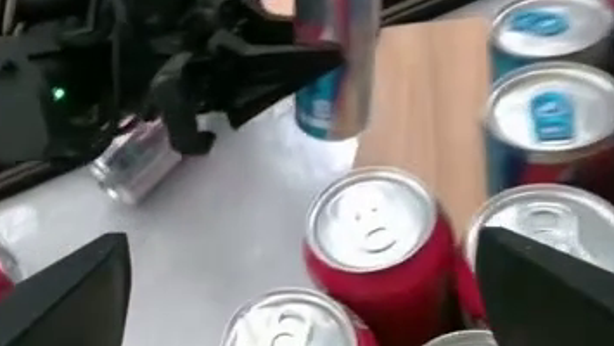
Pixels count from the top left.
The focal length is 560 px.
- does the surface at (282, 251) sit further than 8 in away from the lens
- yes
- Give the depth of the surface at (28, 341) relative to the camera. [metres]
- It's about 0.061 m away.
